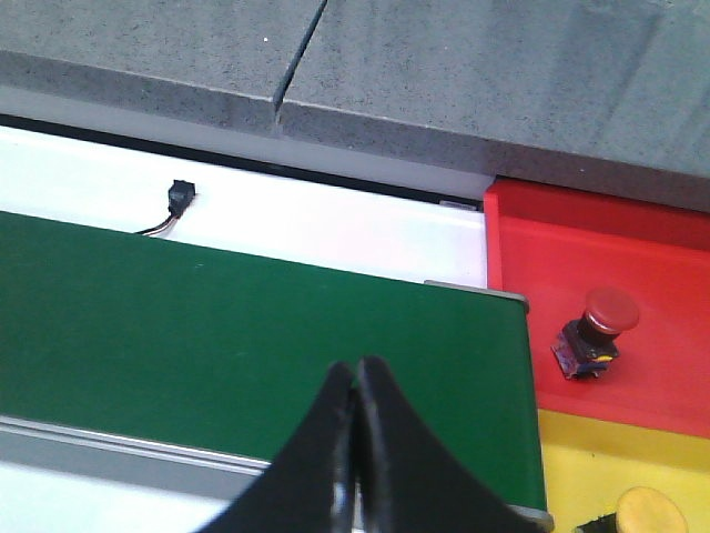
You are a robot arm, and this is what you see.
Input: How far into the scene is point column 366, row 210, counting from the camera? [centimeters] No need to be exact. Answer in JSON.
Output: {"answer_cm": 56}
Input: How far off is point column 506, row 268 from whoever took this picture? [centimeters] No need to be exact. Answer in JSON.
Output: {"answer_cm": 52}
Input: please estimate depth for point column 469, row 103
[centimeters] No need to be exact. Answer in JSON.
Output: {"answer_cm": 54}
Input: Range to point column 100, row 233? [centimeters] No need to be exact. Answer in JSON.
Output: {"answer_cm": 40}
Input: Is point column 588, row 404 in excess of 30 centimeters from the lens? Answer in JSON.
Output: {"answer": true}
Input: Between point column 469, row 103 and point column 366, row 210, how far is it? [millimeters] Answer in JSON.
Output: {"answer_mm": 144}
